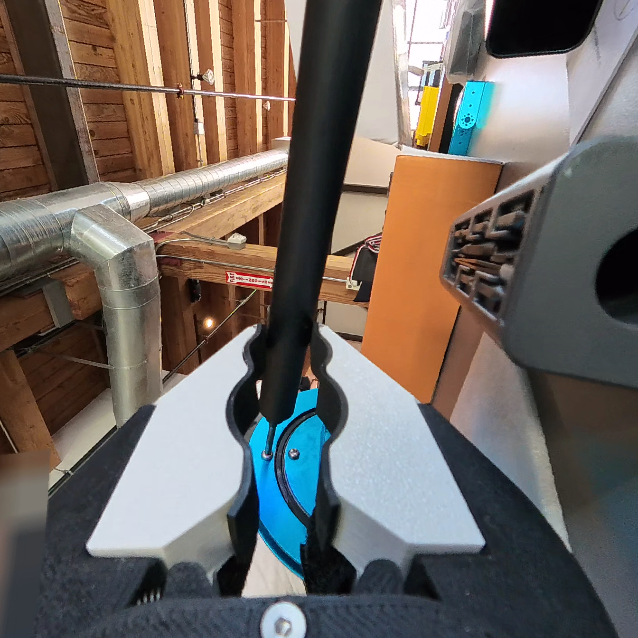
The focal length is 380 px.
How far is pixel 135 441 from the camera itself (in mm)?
78

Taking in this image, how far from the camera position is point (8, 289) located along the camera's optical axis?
7.170ft

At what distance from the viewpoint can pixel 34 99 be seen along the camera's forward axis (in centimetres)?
261.7

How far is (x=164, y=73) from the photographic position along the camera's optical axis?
404.5 cm

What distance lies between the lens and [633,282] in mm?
80

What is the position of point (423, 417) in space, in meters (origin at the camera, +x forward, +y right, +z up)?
(0.091, 0.024, -0.024)

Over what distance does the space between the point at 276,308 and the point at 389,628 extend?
99mm

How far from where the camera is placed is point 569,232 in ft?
0.232

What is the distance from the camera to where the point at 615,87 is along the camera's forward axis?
0.161 metres

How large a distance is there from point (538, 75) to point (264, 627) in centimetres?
35.2

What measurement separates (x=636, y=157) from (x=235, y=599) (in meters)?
0.089

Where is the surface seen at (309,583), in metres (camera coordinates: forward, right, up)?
(0.148, -0.005, -0.112)

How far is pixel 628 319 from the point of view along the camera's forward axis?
0.252ft

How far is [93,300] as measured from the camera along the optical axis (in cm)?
266.2

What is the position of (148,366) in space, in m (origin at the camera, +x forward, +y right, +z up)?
(2.851, -1.340, -0.393)

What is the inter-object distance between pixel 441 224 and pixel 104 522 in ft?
1.155
